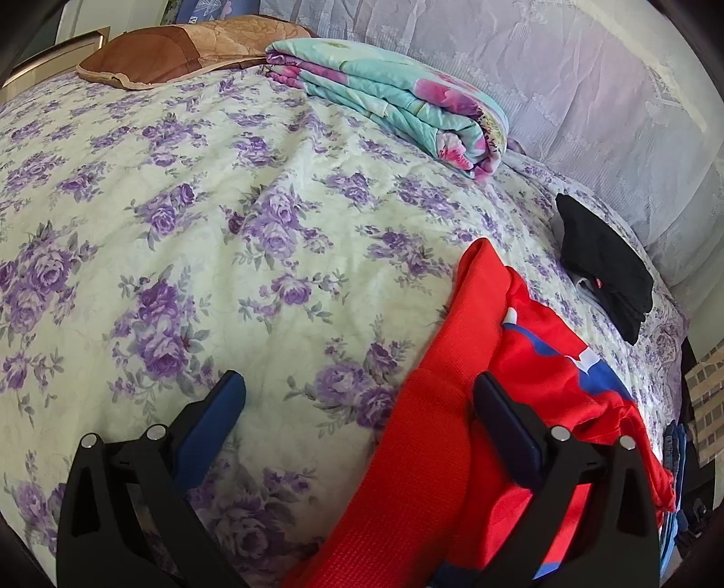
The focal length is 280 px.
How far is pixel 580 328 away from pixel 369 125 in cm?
39.7

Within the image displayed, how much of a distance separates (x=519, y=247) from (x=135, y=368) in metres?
0.388

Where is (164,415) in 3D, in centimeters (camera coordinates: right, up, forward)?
(-6.8, -4.1, 7.4)

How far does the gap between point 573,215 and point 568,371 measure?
387 mm

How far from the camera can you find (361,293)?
147 millimetres

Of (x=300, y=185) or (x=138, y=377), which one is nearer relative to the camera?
(x=138, y=377)

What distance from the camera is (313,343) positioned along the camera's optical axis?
0.119 meters

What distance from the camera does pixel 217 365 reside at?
0.096 m

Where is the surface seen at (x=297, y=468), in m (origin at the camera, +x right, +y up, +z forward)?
(-0.022, -0.060, 0.084)

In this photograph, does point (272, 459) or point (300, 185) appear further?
point (300, 185)

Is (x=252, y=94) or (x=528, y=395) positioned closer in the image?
(x=528, y=395)

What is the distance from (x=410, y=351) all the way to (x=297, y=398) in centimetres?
6.0

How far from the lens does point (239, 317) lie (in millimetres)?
111

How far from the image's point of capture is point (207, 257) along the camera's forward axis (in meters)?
0.119

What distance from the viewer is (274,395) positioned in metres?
0.099

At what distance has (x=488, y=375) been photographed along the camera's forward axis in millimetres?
100

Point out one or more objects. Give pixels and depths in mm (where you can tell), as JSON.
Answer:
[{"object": "folded teal floral blanket", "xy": [398, 100], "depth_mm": 329}, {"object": "floral bedspread", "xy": [204, 253], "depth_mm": 119}, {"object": "folded black garment", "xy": [607, 267]}, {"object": "brown pillow", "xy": [181, 50]}]

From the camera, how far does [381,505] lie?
0.073 metres
